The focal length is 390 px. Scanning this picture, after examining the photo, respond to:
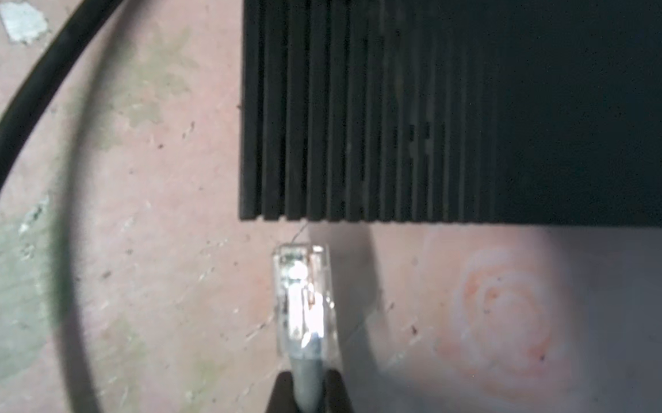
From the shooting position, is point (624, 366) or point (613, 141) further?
point (624, 366)

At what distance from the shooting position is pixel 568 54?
8.5 centimetres

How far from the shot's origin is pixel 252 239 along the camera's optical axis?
99mm

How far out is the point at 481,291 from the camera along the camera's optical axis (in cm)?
10.6

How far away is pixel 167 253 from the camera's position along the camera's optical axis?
97 millimetres

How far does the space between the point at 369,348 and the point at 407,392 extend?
0.048 ft

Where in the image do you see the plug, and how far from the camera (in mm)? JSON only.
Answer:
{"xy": [303, 304], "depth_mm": 90}

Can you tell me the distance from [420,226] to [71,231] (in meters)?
0.089

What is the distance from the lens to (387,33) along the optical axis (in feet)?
0.260

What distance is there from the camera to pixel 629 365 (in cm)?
11.3

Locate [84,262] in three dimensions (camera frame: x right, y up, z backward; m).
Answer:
(-0.062, -0.013, -0.095)

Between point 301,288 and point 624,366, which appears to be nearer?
point 301,288

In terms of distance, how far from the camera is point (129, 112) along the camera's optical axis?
9.3 cm

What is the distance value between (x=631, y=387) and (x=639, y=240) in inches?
1.45

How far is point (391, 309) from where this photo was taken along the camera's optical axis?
10.4 centimetres

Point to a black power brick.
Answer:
(577, 47)

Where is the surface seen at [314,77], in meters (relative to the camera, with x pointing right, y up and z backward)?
(-0.003, 0.025, -0.079)

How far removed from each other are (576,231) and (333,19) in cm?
8.1
